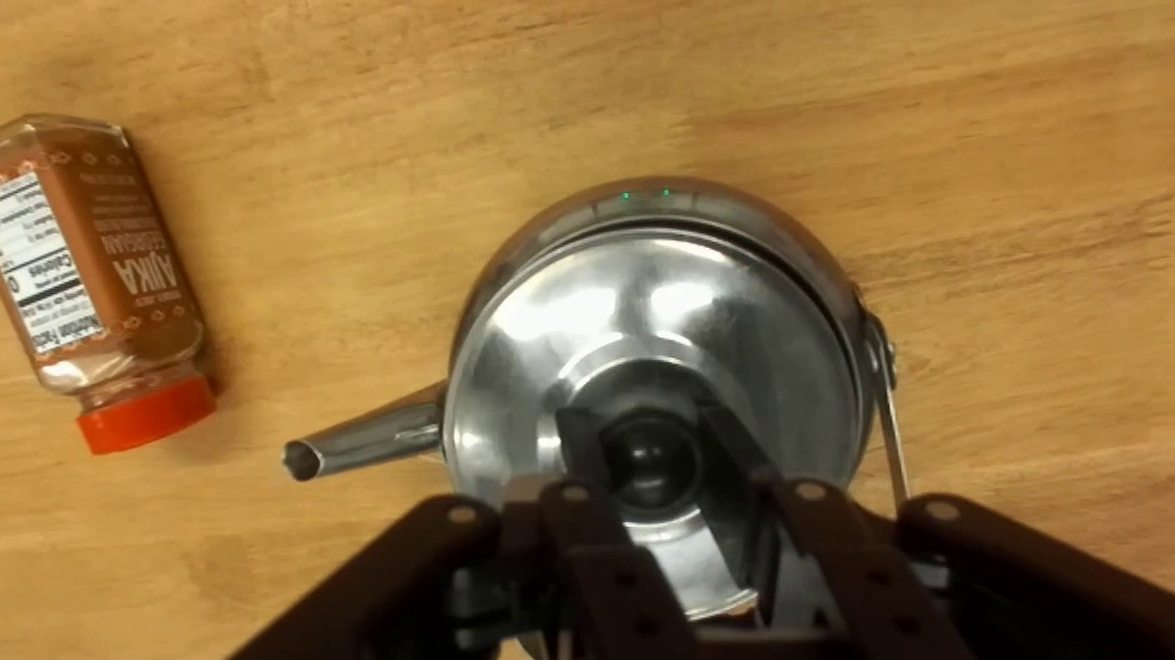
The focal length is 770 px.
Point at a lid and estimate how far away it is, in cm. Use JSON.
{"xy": [786, 364], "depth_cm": 17.6}
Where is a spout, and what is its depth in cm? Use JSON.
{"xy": [367, 433], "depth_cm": 21.8}
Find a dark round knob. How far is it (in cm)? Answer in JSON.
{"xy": [651, 459], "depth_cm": 16.4}
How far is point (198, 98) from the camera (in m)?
0.266
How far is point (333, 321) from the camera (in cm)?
27.7
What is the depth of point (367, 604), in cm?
9.7
